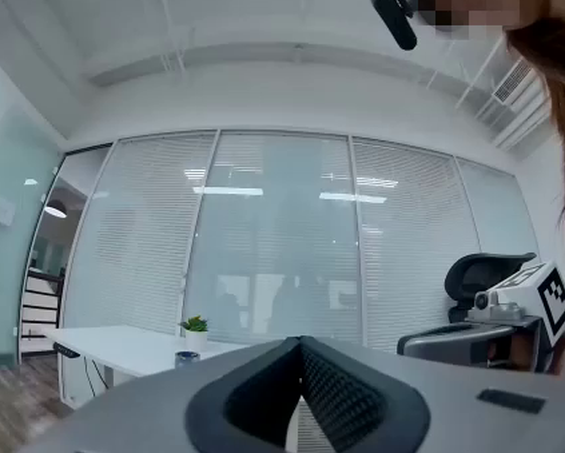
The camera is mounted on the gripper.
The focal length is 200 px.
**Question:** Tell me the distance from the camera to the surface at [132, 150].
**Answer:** Its depth is about 154 centimeters.

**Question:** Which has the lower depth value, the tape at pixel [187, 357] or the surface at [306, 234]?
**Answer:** The tape at pixel [187, 357], I think.

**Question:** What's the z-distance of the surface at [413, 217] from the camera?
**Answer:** Approximately 123 centimeters.

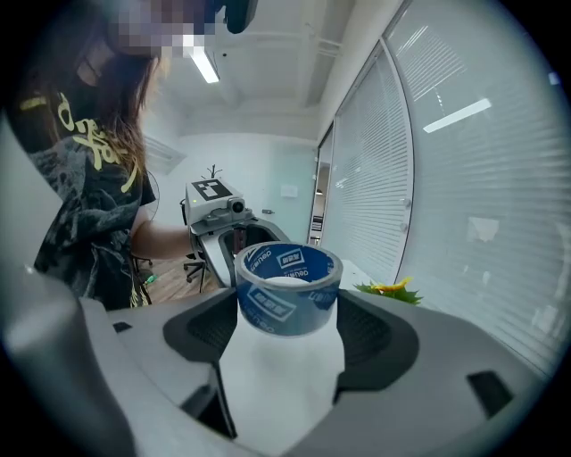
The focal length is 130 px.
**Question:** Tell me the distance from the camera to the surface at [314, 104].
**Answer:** Its depth is about 216 centimeters.

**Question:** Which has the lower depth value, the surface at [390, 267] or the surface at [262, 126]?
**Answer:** The surface at [390, 267], I think.

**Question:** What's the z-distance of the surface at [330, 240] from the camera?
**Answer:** Approximately 124 centimeters.

